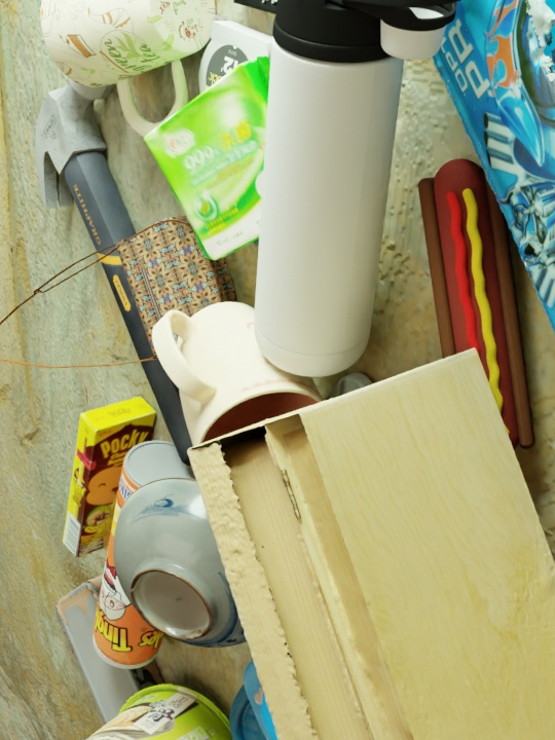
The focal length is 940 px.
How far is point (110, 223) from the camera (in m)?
0.714
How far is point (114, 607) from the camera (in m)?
0.759
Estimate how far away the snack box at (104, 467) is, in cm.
80.9
